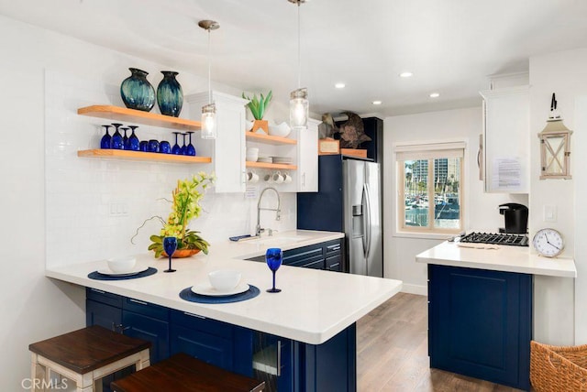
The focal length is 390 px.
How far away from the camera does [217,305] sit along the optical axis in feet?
5.47

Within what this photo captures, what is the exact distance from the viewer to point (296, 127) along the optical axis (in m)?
2.25

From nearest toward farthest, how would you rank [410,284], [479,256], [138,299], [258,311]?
[258,311] < [138,299] < [479,256] < [410,284]

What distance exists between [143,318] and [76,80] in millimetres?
1696

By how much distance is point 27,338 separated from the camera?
8.05 feet

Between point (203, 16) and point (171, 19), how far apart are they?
0.70 feet

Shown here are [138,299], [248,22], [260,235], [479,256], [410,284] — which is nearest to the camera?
[138,299]

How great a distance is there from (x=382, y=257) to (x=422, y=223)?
72cm

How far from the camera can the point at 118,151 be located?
2.60 meters

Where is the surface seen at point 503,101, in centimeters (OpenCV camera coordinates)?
(177, -80, 329)

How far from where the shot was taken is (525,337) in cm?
265

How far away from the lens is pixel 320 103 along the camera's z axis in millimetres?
4727

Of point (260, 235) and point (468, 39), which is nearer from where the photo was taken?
point (468, 39)

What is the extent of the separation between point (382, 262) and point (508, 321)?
108 inches

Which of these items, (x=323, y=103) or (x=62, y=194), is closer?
(x=62, y=194)

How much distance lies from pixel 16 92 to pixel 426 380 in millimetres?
3359

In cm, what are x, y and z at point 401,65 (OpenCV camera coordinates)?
(91, -111, 330)

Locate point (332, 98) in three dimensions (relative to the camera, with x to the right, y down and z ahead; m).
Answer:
(0.45, -1.12, 4.49)

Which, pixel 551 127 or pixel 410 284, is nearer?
pixel 551 127

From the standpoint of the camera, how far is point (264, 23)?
2453 mm

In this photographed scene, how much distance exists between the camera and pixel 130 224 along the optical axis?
9.84ft

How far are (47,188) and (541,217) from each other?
3533 mm

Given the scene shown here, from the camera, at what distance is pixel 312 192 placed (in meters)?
4.79
